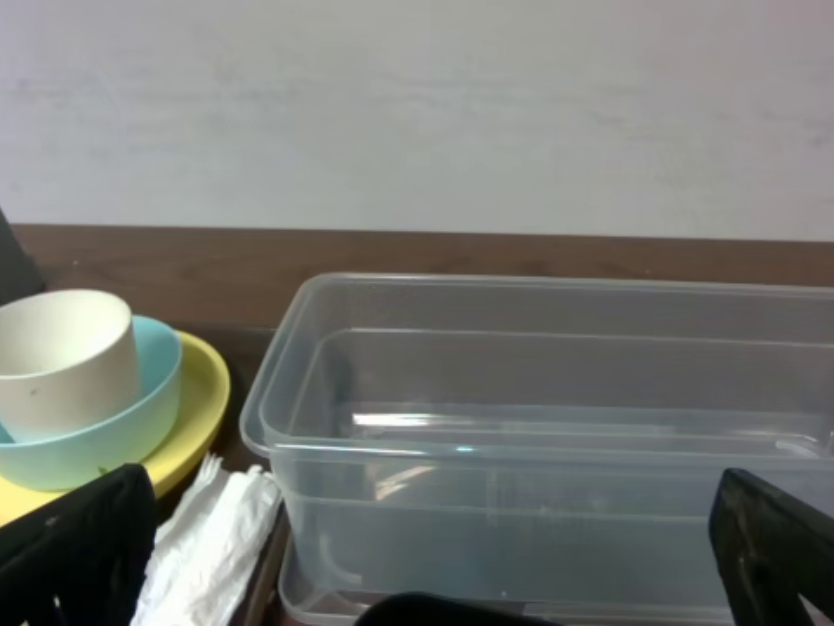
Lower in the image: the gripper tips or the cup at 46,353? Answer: the gripper tips
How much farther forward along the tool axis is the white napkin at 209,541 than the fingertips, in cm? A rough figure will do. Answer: 11
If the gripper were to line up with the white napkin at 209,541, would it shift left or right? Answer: left
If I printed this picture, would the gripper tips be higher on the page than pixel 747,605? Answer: yes
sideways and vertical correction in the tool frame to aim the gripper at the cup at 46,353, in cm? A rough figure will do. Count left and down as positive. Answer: +22, +9
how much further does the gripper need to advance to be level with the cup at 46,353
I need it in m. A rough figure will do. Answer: 0.21
